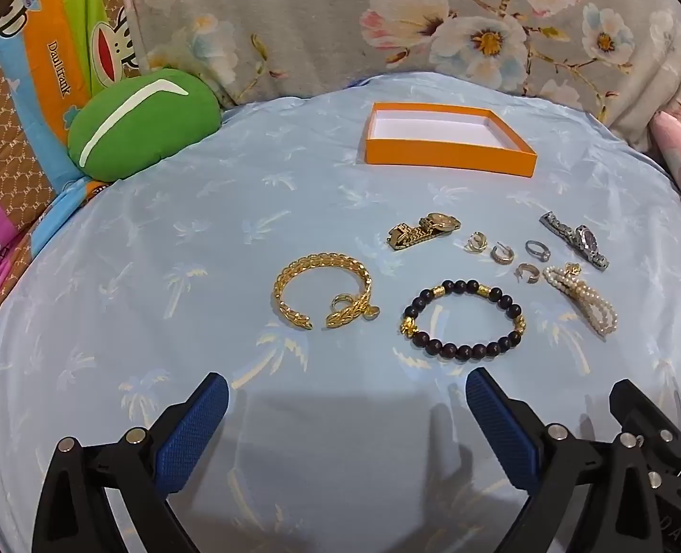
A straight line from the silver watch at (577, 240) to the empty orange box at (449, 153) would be 16.8 cm long.
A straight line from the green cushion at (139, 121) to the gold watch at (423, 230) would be 57.7 cm long.
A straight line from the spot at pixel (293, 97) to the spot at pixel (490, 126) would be 41.1 cm long.
